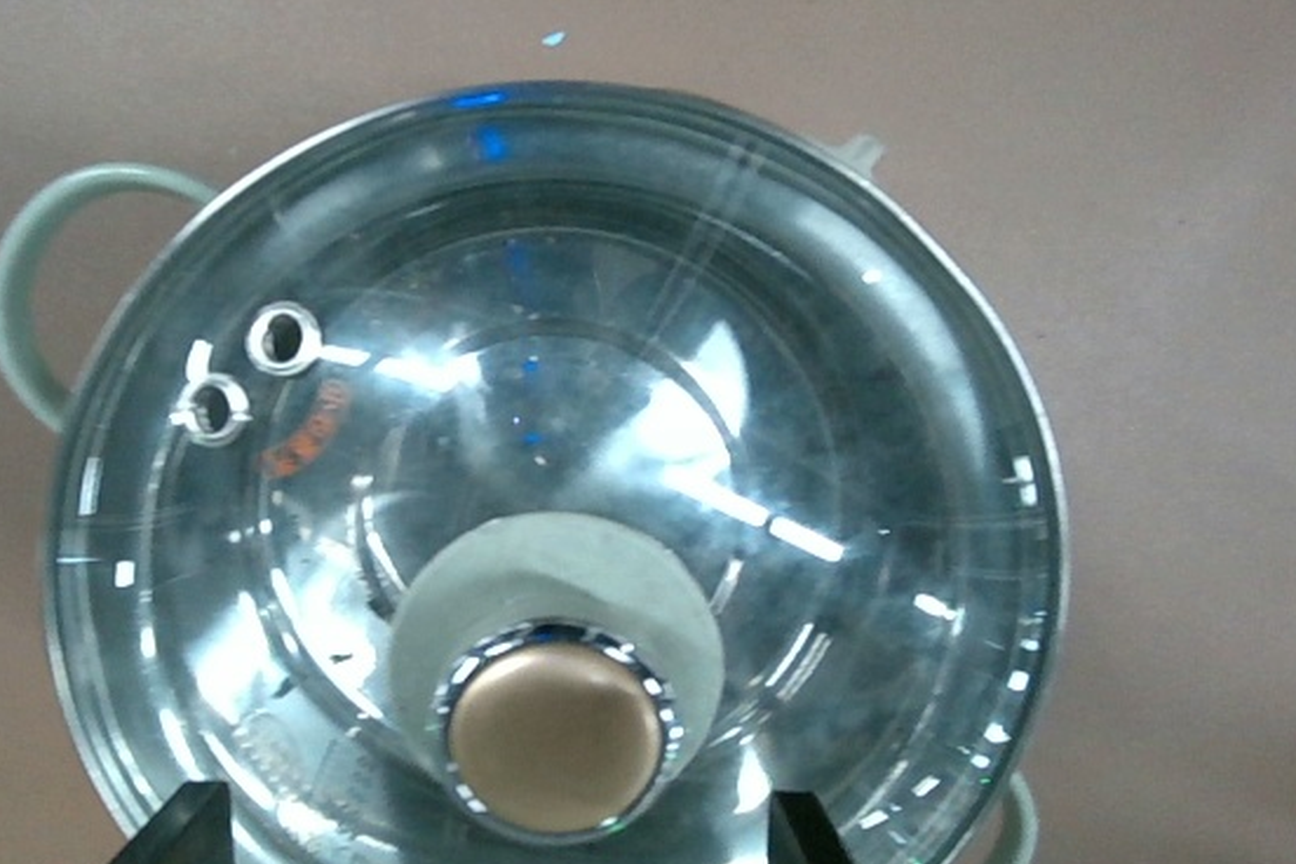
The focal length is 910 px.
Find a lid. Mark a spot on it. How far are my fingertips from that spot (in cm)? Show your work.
Where the fingertips would meet: pixel (502, 837), depth ≈ 16.4 cm
Lid: pixel (628, 308), depth ≈ 28.8 cm
Forward = object depth - fingertip depth = 28.8 - 16.4 = 12.4 cm
Right of the fingertips ≈ 3.2 cm
Down from the fingertips ≈ -12.1 cm
Distance = √(forward² + right² + down²) = √(12.4² + 3.2² + (-12.1)²) = 17.6 cm
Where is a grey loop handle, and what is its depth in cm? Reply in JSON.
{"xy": [38, 224], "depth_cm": 20.5}
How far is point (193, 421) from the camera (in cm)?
20.0
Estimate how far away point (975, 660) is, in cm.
23.7
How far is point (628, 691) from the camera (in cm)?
16.0
